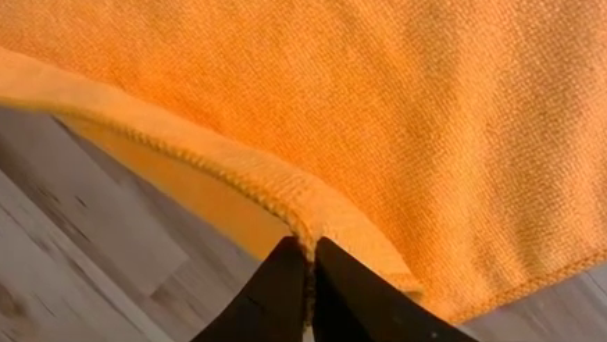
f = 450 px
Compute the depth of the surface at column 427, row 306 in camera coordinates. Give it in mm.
190 mm
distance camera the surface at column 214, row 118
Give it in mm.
183 mm
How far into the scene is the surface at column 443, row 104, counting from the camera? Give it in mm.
171 mm
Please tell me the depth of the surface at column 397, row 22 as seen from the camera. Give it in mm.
167 mm
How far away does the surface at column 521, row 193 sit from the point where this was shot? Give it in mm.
174 mm
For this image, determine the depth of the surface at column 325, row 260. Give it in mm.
90 mm
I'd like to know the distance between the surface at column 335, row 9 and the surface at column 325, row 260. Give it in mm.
111 mm
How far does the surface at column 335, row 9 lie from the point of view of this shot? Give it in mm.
169 mm
